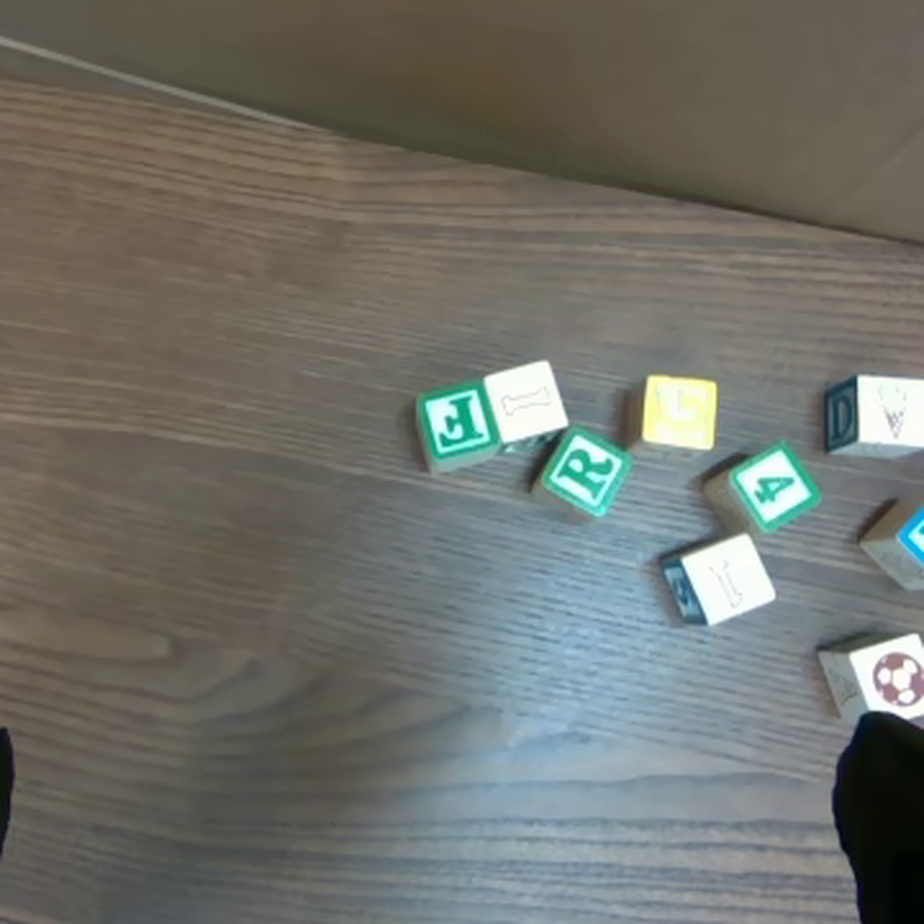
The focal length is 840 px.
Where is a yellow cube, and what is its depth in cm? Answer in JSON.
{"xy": [673, 401], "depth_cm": 35.5}
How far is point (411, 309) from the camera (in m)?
0.40
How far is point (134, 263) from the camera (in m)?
0.40
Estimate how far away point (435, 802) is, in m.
0.36
